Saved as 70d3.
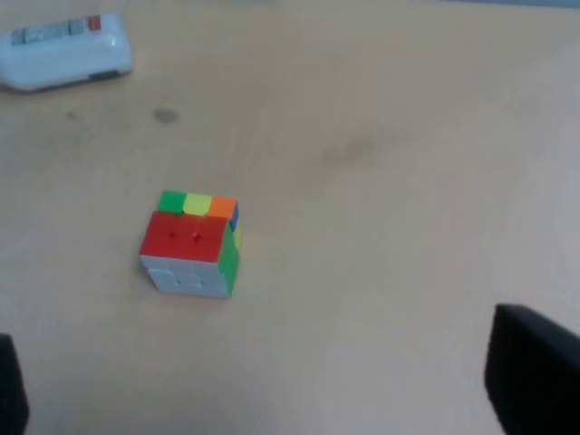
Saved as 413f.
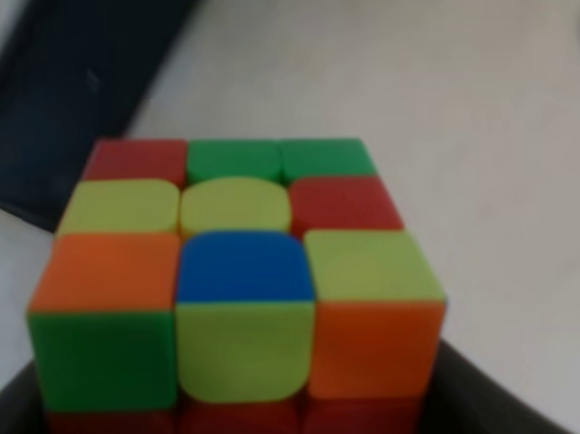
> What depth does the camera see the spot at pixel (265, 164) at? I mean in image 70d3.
~47.9 cm
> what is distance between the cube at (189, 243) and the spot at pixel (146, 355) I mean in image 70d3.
~8.4 cm
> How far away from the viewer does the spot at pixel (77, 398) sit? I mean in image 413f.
~8.7 cm
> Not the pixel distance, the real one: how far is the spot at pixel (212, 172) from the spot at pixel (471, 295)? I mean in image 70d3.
~23.1 cm
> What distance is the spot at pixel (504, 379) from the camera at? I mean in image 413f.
~32.6 cm
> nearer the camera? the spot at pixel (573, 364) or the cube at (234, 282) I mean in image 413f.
The cube at (234, 282)
